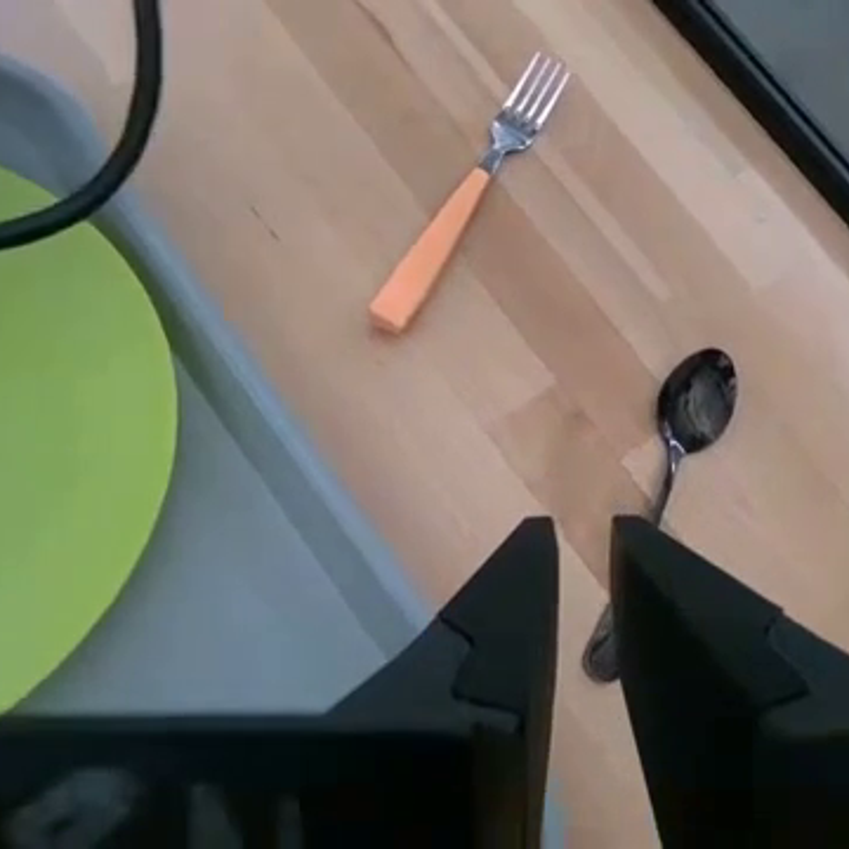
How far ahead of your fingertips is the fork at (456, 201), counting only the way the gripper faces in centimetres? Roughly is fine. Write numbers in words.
Thirty-one centimetres.

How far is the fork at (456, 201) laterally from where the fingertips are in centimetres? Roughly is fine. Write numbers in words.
Left five centimetres.

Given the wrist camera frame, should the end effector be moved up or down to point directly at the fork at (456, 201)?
Up.

